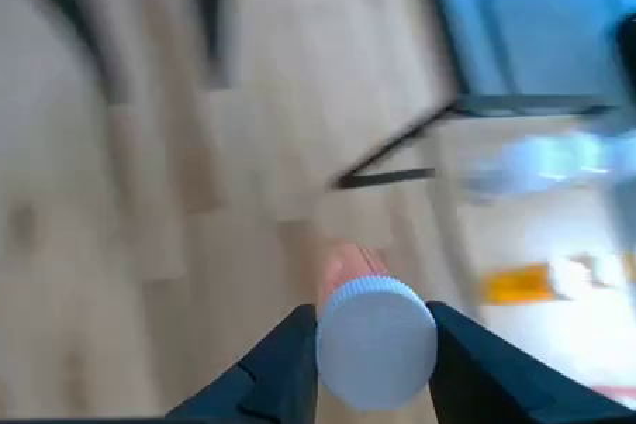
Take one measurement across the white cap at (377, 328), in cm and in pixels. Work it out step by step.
Actual size ≈ 2.7 cm
Edges: (377, 276), (377, 409)
Size in pixels = 409 − 276 = 133 px
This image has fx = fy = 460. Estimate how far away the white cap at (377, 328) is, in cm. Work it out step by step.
Depth = focal length × actual size / size in pixels = 460 × 2.7 / 133 = 9.3 cm
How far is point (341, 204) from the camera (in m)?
0.45
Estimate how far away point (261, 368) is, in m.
0.07
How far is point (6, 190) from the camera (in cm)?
32.2
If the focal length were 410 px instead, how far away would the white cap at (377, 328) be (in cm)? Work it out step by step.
Depth = focal length × actual size / size in pixels = 410 × 2.7 / 133 = 8.3 cm
